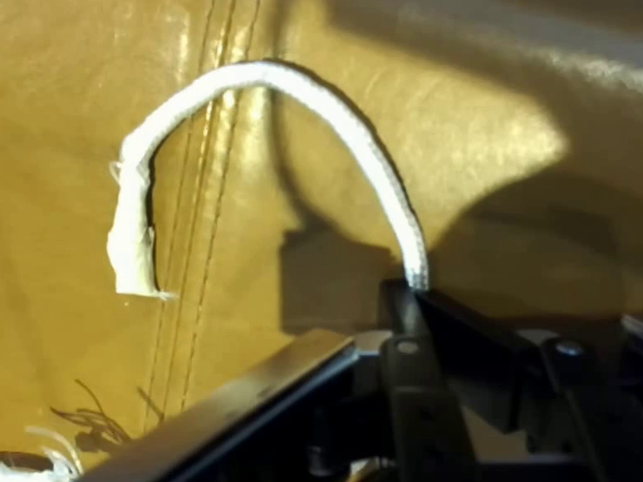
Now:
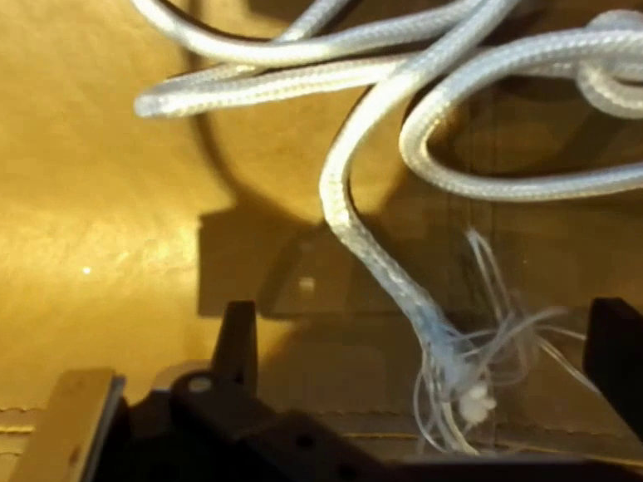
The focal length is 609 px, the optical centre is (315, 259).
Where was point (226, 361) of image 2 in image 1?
on the gripper
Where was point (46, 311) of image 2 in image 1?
out of view
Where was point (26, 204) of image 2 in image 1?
out of view
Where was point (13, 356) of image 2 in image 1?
out of view
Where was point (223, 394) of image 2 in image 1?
on the gripper
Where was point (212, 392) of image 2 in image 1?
on the gripper
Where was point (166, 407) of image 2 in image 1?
on the gripper
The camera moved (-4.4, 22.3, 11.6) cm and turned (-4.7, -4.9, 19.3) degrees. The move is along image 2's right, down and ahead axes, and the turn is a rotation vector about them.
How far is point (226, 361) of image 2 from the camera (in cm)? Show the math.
Same point in image 1: it moves with the camera, so can't triangulate
Estimated depth ≈ 12.7 cm
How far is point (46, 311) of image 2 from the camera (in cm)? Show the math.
Same point in image 1: out of view, so can't triangulate
Estimated depth ≈ 18.8 cm
